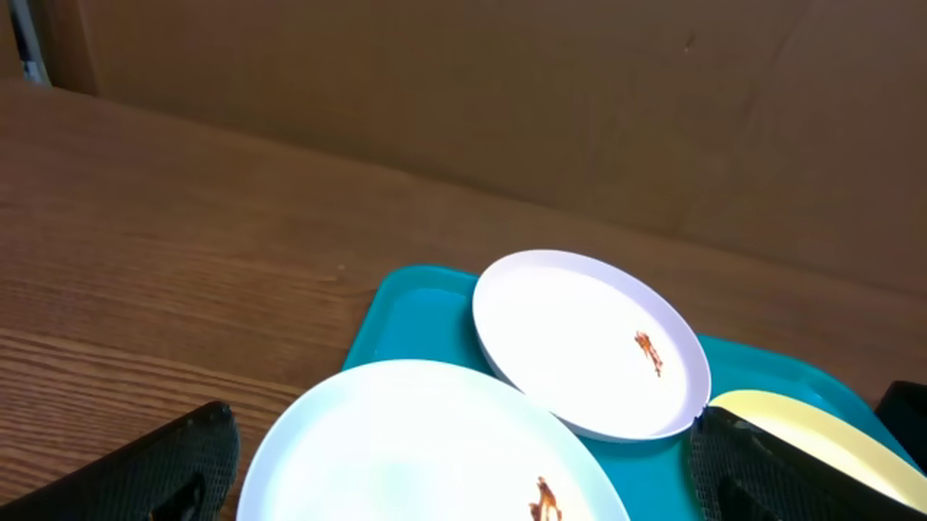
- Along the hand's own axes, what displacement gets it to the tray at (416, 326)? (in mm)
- left by 37 mm / down by 126 mm / forward by 224 mm
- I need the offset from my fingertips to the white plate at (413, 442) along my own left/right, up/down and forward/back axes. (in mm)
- left by 29 mm / down by 131 mm / forward by 118 mm
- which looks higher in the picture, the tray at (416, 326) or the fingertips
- the tray at (416, 326)
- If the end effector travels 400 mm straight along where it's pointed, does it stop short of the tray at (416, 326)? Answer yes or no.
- no
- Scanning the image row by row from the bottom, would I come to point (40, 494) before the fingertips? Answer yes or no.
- yes
